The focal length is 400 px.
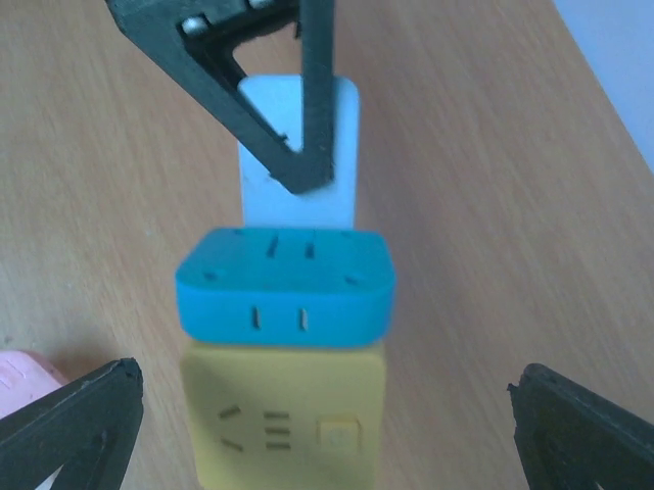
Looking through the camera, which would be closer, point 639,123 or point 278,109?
point 278,109

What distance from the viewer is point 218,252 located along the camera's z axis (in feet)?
0.416

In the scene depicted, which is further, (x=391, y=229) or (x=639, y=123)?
(x=639, y=123)

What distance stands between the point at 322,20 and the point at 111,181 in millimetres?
232

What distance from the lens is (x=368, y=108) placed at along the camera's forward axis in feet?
1.185

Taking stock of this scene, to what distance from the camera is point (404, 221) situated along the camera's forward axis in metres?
0.341

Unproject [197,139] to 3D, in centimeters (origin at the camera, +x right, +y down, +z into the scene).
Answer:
(-9.9, -8.1, 31.5)

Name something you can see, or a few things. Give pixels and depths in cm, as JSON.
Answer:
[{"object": "plug", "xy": [286, 419], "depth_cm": 11.9}]

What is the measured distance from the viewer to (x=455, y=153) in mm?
372

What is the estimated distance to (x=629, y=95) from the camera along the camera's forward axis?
1.428 ft

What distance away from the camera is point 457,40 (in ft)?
1.344

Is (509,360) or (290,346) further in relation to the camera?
(509,360)

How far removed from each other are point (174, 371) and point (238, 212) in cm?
12.2

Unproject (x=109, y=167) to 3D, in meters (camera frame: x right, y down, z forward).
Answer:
(-0.157, -0.055, 0.293)

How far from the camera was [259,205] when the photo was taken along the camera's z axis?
15.3cm

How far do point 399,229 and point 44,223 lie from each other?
0.263 metres

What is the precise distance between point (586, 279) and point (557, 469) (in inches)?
13.92

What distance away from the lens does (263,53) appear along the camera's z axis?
13.72 inches
